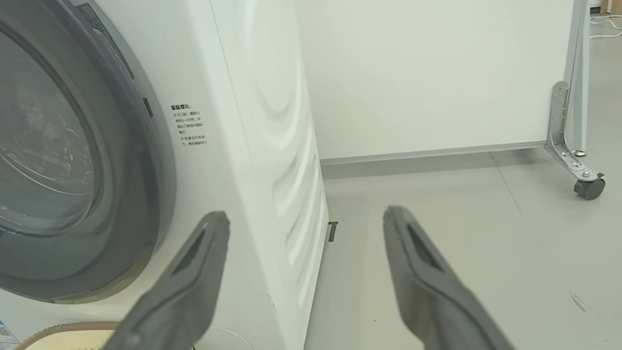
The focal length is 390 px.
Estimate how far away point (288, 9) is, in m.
0.646
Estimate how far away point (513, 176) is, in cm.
104.3
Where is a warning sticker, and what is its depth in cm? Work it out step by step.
Location: (190, 124)
Edge pixels: (185, 103), (193, 145)
Apparent span = sqrt((193 - 185)**2 + (145 - 103)**2) = 43 px
Physical span ~ 4.5 cm
Depth = focal length * physical span / apparent span = 390 * 4.5 / 43 = 40.8 cm
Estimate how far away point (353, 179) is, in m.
1.174
